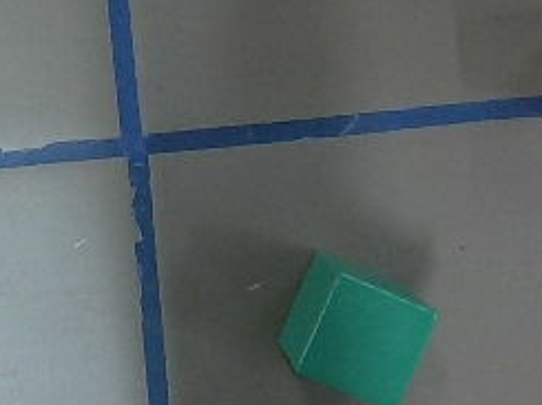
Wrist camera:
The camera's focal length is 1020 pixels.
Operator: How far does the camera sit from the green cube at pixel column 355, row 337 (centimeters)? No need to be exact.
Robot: 45 centimeters
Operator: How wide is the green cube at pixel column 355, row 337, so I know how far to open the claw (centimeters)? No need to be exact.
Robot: 6 centimeters
